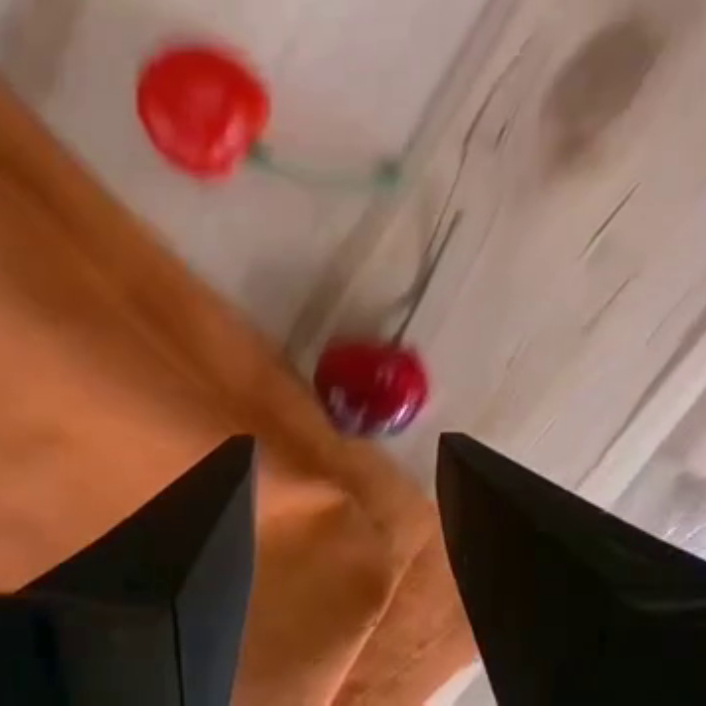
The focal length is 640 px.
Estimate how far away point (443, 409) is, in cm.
15.3
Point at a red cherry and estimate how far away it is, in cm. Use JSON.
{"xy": [199, 92], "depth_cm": 11.6}
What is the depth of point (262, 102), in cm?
12.3
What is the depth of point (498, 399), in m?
0.153
